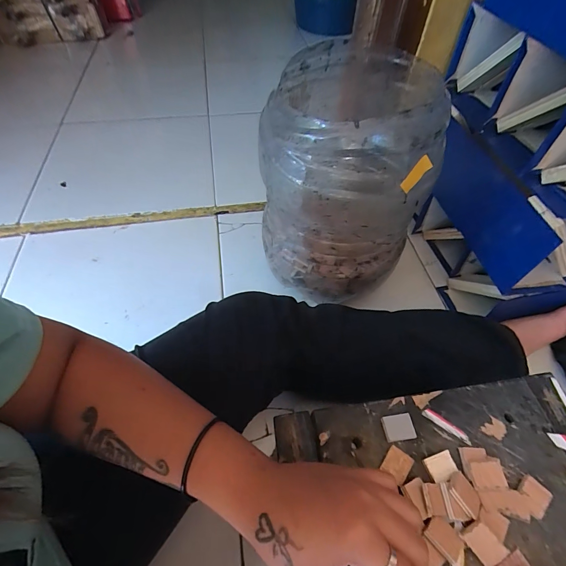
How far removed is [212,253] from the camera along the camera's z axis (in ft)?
2.20

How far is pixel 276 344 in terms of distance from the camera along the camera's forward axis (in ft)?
1.21

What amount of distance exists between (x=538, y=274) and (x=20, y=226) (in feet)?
3.09

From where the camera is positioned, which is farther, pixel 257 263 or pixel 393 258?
pixel 257 263

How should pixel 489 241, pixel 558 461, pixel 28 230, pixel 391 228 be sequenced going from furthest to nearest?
pixel 28 230 → pixel 489 241 → pixel 391 228 → pixel 558 461

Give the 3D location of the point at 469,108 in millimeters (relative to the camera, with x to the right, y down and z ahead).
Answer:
(356, -334, 627)

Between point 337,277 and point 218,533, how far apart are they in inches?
15.37

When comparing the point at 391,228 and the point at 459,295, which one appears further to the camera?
the point at 459,295

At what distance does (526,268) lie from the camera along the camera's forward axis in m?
0.43

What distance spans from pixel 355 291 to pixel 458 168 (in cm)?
38.4

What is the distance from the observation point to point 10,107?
1.23 meters

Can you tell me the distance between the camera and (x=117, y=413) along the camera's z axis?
0.25 m

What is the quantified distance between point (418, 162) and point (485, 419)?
267mm

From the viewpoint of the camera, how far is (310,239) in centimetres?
45.8

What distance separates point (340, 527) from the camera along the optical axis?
193mm

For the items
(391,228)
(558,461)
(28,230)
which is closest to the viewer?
(558,461)

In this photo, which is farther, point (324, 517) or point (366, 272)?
point (366, 272)

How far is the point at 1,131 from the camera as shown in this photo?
50.10 inches

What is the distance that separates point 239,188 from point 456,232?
0.82 metres

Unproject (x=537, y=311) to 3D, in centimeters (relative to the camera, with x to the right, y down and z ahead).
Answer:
(40.4, 4.5, 52.1)

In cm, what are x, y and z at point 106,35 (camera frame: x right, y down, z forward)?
(-62.2, -87.3, 115.8)

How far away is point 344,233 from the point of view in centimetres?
42.2

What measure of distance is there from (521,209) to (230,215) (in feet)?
1.73
